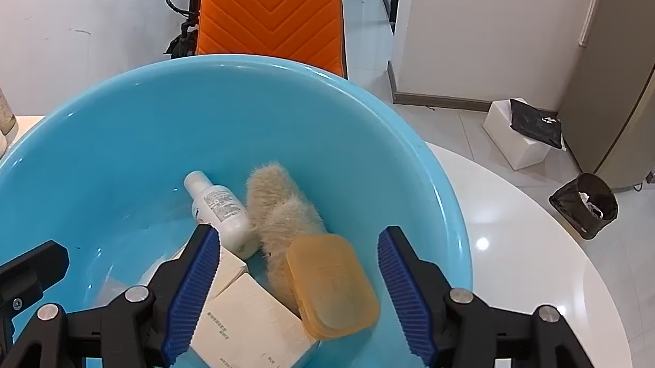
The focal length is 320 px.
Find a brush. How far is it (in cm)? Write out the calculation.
Location: (281, 212)
Endpoints: (260, 244), (324, 226)
Span in the image = √((324 − 260)² + (244 − 226)²) = 66 px
Real span ≈ 4.5 cm
Distance = focal length × real span / span in the image = 320 × 4.5 / 66 = 21.8 cm
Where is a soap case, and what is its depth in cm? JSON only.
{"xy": [331, 294], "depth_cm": 15.7}
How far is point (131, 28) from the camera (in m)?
1.33
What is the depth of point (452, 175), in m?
0.30
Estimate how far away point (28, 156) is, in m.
0.18
